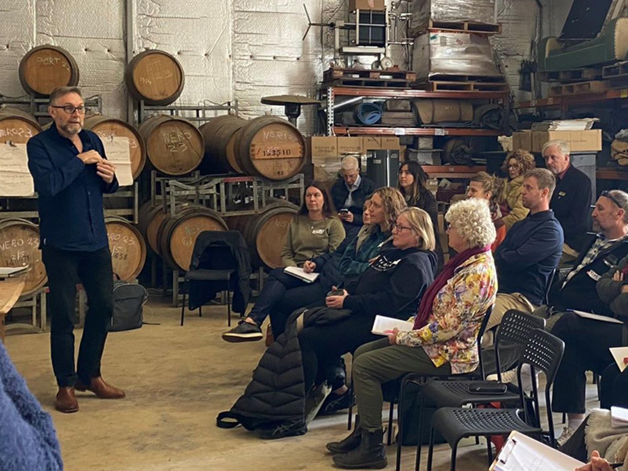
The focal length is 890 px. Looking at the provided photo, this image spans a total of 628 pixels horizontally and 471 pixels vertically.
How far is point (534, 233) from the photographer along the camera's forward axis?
16.9 ft

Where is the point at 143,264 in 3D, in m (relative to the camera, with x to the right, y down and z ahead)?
(-1.61, 0.27, 8.77)

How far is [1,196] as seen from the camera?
7.84m

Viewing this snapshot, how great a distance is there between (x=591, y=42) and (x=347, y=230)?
3.49 meters

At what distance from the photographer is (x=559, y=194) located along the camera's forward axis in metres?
6.81

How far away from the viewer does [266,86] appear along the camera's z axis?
34.2 feet

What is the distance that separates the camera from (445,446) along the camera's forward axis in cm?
467

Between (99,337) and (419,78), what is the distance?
234 inches

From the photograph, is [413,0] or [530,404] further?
[413,0]

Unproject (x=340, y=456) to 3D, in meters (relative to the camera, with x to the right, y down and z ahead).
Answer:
(0.13, 1.07, 4.38)

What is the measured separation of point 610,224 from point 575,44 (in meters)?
5.05

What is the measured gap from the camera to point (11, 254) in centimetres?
778

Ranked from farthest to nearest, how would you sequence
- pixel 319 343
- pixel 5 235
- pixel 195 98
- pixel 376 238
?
pixel 195 98 > pixel 5 235 > pixel 376 238 > pixel 319 343

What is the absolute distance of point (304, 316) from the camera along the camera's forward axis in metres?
5.09

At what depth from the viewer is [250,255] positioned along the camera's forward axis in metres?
8.81

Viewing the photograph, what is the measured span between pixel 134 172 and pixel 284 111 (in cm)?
262

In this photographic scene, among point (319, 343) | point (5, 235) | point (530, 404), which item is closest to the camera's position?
point (530, 404)

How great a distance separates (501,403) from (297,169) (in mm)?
5552

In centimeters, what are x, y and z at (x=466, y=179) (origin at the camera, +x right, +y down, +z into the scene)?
(177, -65, 1023)

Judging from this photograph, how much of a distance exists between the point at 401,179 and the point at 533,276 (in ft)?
8.50

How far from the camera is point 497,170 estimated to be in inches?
401

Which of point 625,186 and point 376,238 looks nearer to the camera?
point 376,238

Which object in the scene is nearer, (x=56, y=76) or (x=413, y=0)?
(x=56, y=76)
